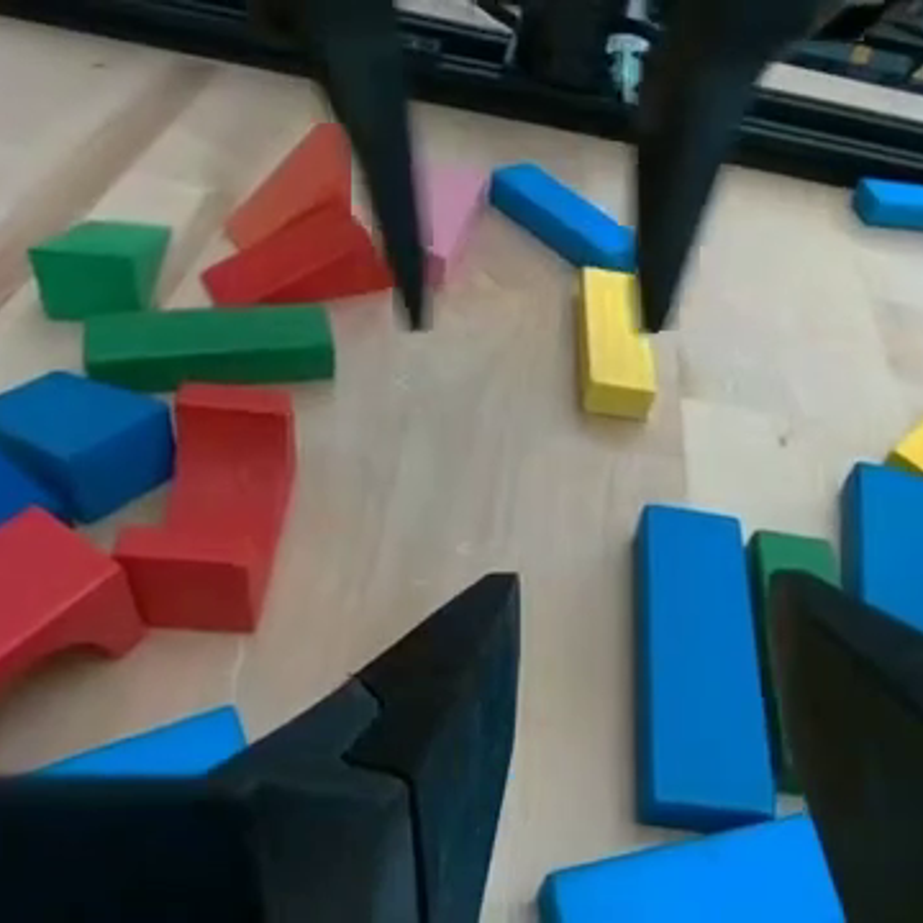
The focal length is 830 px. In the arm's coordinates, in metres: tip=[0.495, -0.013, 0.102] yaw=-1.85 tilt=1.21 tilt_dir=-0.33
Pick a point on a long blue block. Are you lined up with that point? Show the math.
Long blue block: pixel (693, 660)
Going straight down, the gripper lands at: (544, 884)
Error right in the image ≈ 0.037 m
Error up in the image ≈ 0.056 m
Image right, in the arm's axes = (cos(yaw), sin(yaw)) = (cos(-1.85), sin(-1.85)) = (-0.276, -0.961)
Image up, in the arm's axes = (-sin(yaw), cos(yaw)) = (0.961, -0.276)
Move = error right × image right + error up × image up = 0.037 × (-0.276, -0.961) + 0.056 × (0.961, -0.276) = (0.044, -0.051) m
Goal = tip + move = (0.495, -0.013) + (0.044, -0.051) = (0.539, -0.064) m
Distance to move = √(0.044² + (-0.051)²) = 0.067 m
Lined up (within 0.02 m)? 0.067 ≥ 0.02, so no
